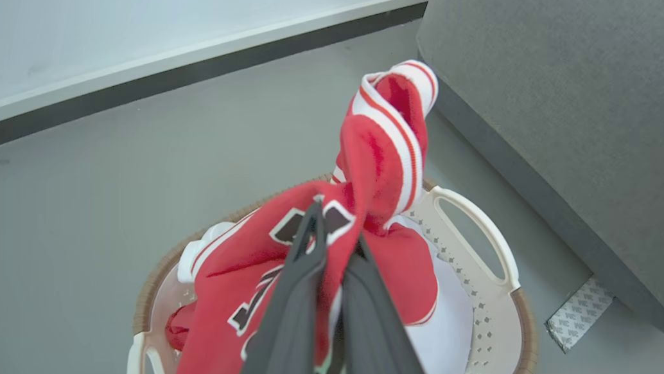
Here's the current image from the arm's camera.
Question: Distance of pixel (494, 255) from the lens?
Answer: It's 46.2 cm away.

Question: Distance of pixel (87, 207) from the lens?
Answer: It's 42.7 cm away.

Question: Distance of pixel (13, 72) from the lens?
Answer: It's 40.5 cm away.

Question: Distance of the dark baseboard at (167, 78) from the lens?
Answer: It's 53.0 cm away.

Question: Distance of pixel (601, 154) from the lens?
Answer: It's 32.7 cm away.

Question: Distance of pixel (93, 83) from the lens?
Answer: It's 46.5 cm away.

